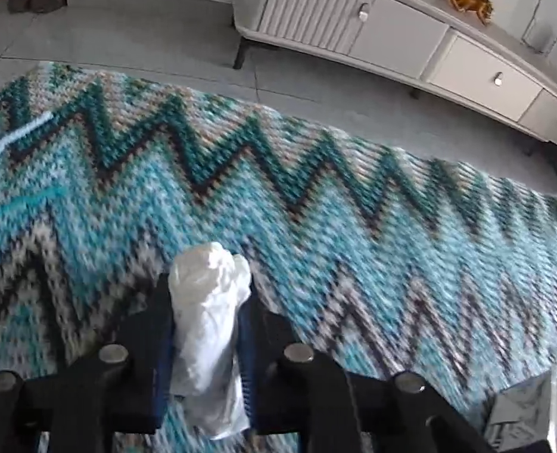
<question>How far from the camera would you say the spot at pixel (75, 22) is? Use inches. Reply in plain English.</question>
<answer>The picture puts the spot at pixel (75, 22) at a depth of 37.1 inches.</answer>
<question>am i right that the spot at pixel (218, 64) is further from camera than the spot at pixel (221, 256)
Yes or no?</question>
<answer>Yes</answer>
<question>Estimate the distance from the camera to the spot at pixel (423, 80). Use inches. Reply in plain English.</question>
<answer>The spot at pixel (423, 80) appears at a camera distance of 44.6 inches.</answer>
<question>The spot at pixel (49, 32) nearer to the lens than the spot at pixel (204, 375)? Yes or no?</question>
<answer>No</answer>
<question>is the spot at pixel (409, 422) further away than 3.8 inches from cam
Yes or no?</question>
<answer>No</answer>
